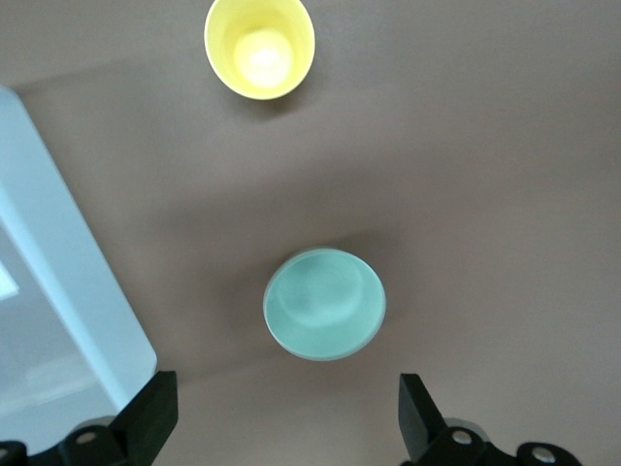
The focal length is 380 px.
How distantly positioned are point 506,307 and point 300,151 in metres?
0.306

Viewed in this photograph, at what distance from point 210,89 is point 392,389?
0.402m

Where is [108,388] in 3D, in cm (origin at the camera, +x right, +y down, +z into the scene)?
(-17.5, 13.0, 31.9)

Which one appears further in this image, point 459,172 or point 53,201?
point 459,172

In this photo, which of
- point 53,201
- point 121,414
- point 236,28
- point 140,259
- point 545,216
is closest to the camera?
point 121,414

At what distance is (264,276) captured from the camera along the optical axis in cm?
40.5

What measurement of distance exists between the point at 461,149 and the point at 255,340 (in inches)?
11.92

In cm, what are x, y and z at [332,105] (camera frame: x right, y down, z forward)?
(1.8, -12.4, 35.5)

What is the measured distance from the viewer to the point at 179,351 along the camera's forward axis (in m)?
0.424

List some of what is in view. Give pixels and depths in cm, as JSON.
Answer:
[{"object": "bowl", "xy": [323, 304], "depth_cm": 42.2}]

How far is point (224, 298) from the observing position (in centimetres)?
40.9

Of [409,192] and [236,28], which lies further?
[409,192]

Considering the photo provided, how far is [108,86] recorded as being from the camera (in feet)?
1.089

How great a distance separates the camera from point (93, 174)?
0.353 m

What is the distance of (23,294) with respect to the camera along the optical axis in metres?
0.380

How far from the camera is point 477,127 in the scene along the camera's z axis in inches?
14.71

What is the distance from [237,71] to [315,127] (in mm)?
86

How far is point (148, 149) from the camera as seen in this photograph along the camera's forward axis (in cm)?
35.2
